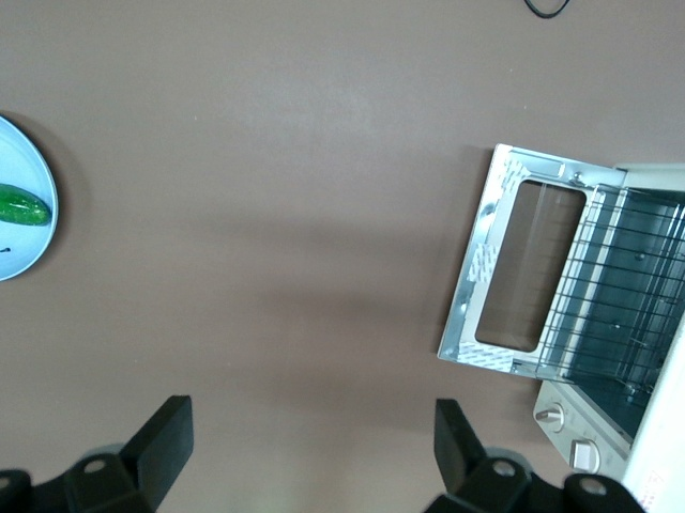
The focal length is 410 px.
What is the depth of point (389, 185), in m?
0.543
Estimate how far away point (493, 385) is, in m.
0.609
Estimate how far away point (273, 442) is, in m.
0.622
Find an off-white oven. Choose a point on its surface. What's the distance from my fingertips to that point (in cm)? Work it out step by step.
Where the fingertips would meet: at (321, 398), depth ≈ 15.5 cm
Off-white oven: at (569, 299), depth ≈ 53.8 cm
Ahead = object depth - fingertip depth = 53.8 - 15.5 = 38.3 cm
Right of the fingertips ≈ 30.2 cm
Down from the fingertips ≈ 0.3 cm
Total distance = √(ahead² + right² + down²) = √(38.3² + 30.2² + 0.3²) = 48.8 cm
